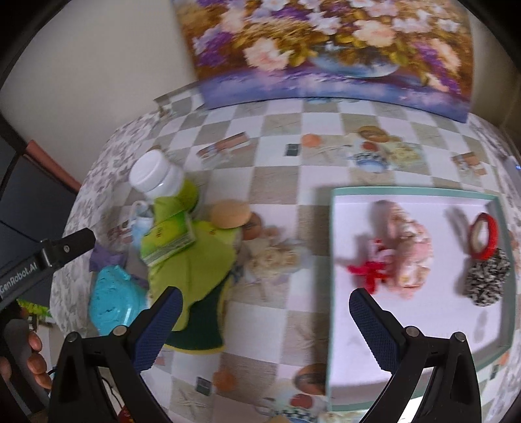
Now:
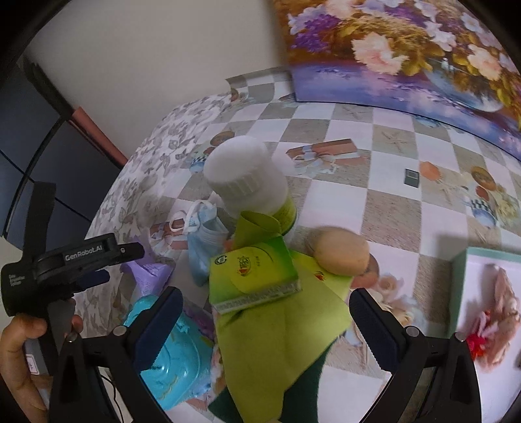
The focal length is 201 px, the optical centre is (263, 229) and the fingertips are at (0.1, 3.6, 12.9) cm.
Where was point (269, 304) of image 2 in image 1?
[178, 254]
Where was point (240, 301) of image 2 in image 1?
[158, 254]
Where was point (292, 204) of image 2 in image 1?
[195, 189]
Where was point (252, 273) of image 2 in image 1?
[163, 234]
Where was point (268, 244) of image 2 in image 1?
[174, 217]
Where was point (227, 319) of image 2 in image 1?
[155, 270]
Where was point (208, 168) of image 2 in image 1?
[132, 175]
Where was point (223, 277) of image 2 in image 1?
[147, 241]
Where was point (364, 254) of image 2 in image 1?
[244, 212]
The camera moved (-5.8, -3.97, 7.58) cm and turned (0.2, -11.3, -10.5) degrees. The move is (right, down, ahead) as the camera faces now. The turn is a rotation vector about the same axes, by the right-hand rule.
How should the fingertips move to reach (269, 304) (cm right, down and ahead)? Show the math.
Match in image 1: (178, 254)
Lens distortion: small
Without the rotation = (178, 254) rotated by (-0.2, 11.3, 10.5) degrees = (219, 242)
Parallax in y = 242 - 304 = -62 px
Pixels from centre = 242 - 229 = 13 px
Depth = (focal length * move down - pixels from centre * move ahead) / parallax = (201 * (-3.97) - 13 * 7.58) / (-62) = (-797.97 - 98.54) / (-62) = -896.51 / (-62) = 14.5 cm
Right of the camera: about 0.5 cm
Down from the camera: about 5.7 cm
From the fingertips = (right, down, depth) - fingertips = (0.5, 5.7, 14.5) - (0.1, 3.6, 12.9) = (0.4, 2.1, 1.6) cm
Between the fingers? no
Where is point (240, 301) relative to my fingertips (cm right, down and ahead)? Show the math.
Match in image 1: (158, 254)
Lens distortion: noticeable, but triangulation still works here
Without the rotation = (158, 254) rotated by (-0.2, 11.3, 10.5) degrees = (202, 238)
Parallax in y = 238 - 301 = -63 px
Pixels from centre = 238 - 229 = 9 px
Depth = (focal length * move down - pixels from centre * move ahead) / parallax = (201 * (-3.97) - 9 * 7.58) / (-63) = (-797.97 - 68.22) / (-63) = -866.19 / (-63) = 13.7 cm
Right of the camera: about -1.6 cm
Down from the camera: about 5.2 cm
From the fingertips = (right, down, depth) - fingertips = (-1.6, 5.2, 13.7) - (0.1, 3.6, 12.9) = (-1.7, 1.6, 0.8) cm
Between the fingers? maybe
